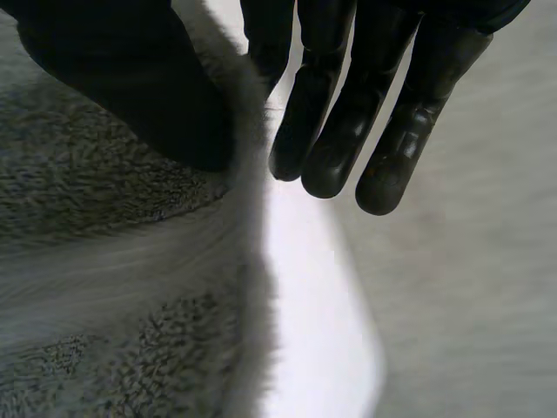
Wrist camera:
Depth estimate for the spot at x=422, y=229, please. 0.555 metres
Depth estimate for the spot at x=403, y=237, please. 0.572 metres
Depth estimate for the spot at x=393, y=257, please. 0.586 metres
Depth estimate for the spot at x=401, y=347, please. 0.606 metres
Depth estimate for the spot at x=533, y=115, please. 0.459 metres
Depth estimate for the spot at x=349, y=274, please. 0.631 metres
